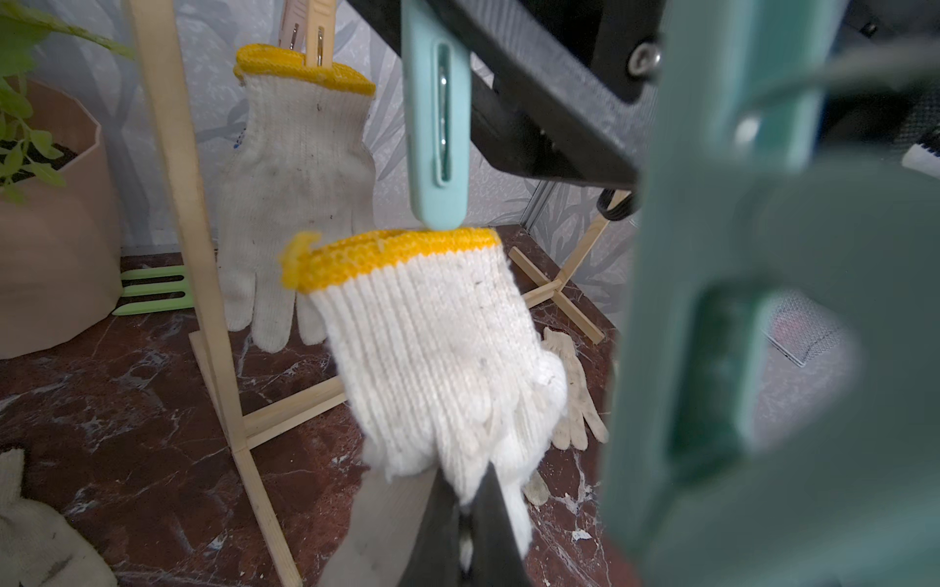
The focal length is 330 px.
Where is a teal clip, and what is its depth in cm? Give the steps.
Pixel: (438, 127)
Edges: (405, 116), (470, 112)
Apparent size = √((470 − 405)² + (116 − 112)²) = 65 px
Physical size ≈ 1.5 cm
Depth = focal length × physical size / apparent size = 330 × 1.5 / 65 = 7.6 cm
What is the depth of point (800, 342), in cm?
53.7
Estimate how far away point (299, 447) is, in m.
0.353
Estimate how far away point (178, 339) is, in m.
0.380
